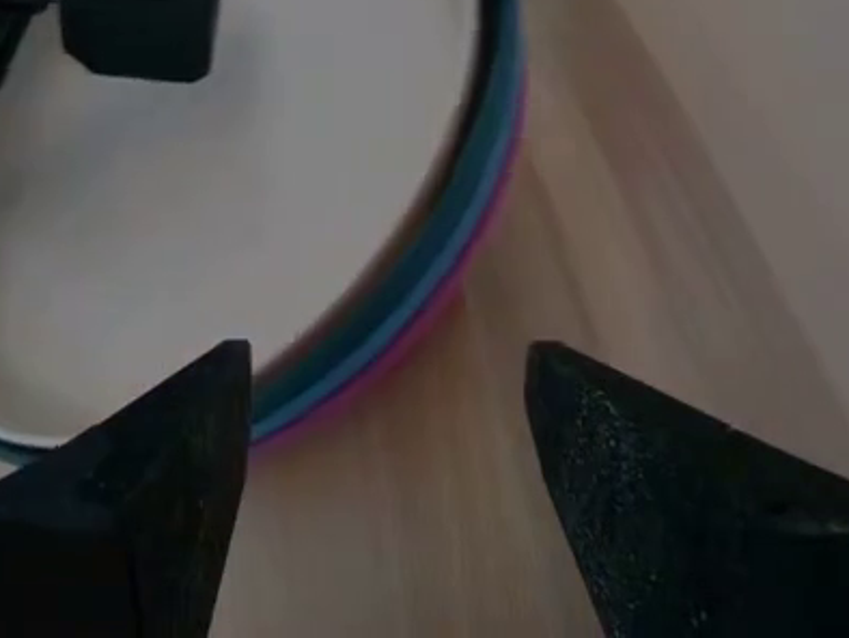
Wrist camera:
Aiming the tool tip at the tan plate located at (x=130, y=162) without moving forward requires 7 cm left and 1 cm up.
Projected onto the approach axis, the distance from the fingertips to the tan plate comes to 11 cm.
